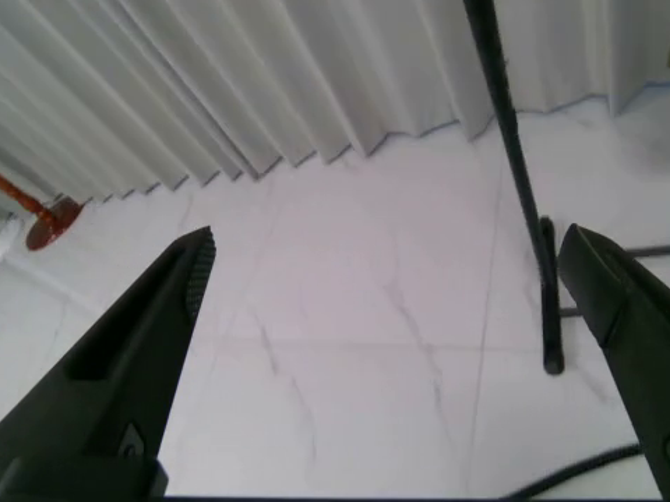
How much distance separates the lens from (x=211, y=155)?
75.51 inches

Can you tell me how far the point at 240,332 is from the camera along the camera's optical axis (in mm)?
1466

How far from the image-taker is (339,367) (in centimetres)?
121.3

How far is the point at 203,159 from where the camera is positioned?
2.01 meters

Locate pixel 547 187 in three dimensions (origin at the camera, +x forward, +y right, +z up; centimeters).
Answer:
(125.4, 60.1, 17.9)

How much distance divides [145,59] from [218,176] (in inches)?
25.26

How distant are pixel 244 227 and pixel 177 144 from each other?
51.6 centimetres

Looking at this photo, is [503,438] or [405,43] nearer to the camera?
[503,438]

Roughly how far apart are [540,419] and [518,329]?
0.696 ft

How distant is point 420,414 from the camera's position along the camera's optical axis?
3.386 ft

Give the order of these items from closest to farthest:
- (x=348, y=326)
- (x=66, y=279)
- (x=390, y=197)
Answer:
(x=348, y=326) < (x=390, y=197) < (x=66, y=279)

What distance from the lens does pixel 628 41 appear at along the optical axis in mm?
1155

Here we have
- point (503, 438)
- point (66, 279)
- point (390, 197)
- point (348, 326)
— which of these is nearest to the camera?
point (503, 438)

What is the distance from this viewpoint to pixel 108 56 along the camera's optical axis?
1647 millimetres

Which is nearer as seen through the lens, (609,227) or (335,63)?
(609,227)

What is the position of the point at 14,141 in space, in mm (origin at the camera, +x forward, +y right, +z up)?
(2285, -1593, 546)

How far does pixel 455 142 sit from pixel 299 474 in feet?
3.71

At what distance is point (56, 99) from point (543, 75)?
6.230 ft

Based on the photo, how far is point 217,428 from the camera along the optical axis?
1.28 metres

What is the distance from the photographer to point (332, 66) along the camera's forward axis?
1456 millimetres

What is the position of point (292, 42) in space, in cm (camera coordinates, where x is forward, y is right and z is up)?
(142.4, -13.2, 65.6)

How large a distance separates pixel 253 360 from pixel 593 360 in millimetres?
911

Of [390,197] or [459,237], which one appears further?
[390,197]
